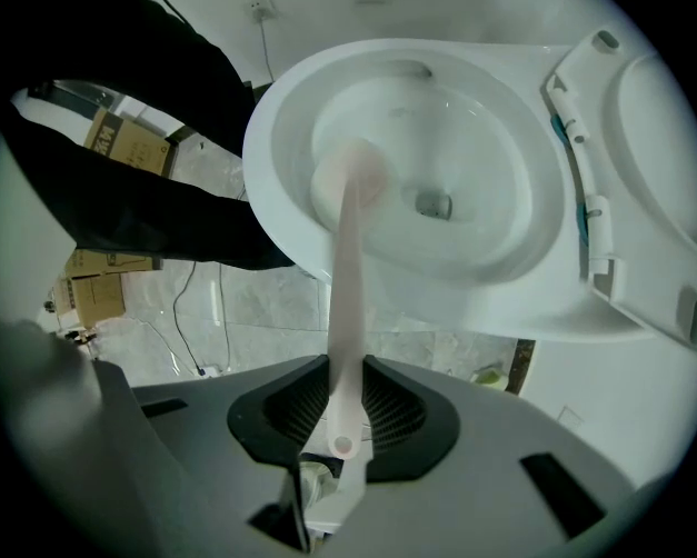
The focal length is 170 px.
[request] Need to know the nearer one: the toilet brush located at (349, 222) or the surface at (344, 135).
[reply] The toilet brush located at (349, 222).
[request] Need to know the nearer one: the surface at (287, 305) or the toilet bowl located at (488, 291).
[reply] The toilet bowl located at (488, 291).
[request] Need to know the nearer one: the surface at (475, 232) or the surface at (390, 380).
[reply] The surface at (390, 380).
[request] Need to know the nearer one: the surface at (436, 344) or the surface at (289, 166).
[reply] The surface at (289, 166).
